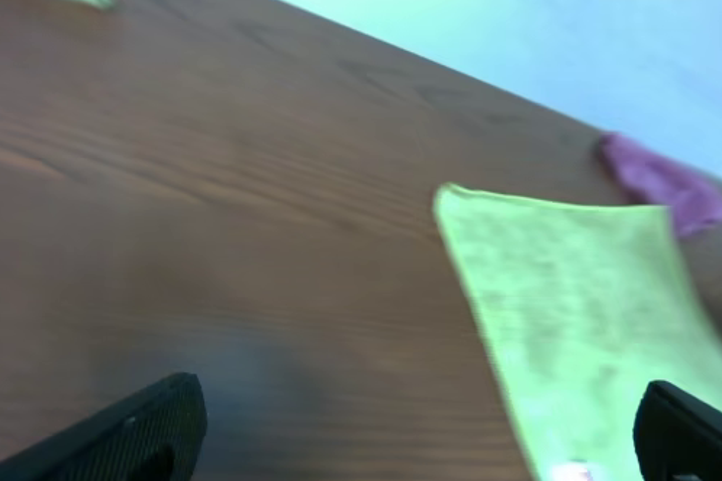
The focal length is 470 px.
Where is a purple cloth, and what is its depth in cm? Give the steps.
Position in the image: (666, 183)
Opposite edges: (611, 134), (712, 225)
Span in pixels = √((712 − 611)² + (225 − 134)²) = 136 px
True span ≈ 19.3 cm
Distance = focal length × true span ÷ span in pixels = 470 × 19.3 ÷ 136 = 66.7 cm
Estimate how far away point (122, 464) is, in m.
0.071
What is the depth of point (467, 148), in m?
0.515
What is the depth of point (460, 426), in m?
0.275
